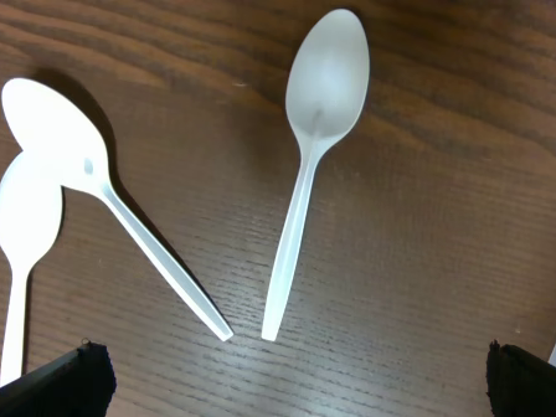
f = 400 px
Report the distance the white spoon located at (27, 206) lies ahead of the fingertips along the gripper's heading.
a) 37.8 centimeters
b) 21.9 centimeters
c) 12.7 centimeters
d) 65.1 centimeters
c

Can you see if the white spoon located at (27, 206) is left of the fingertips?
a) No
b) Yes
b

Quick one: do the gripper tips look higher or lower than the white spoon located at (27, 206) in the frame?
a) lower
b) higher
a

